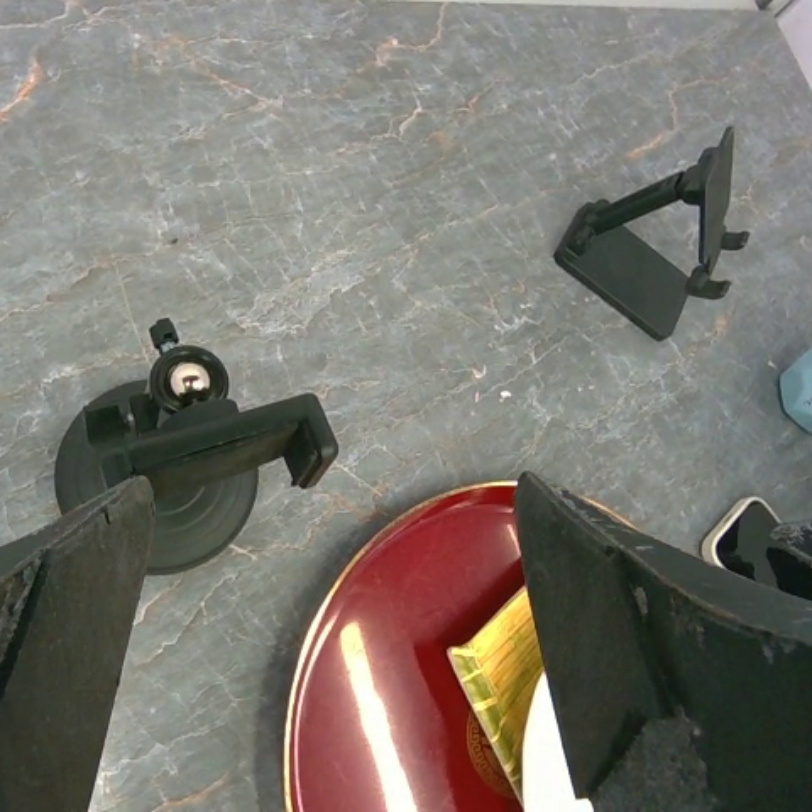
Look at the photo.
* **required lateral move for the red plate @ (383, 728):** right
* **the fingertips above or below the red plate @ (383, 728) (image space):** above
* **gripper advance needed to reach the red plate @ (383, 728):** 18mm
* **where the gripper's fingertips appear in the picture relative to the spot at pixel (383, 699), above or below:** above
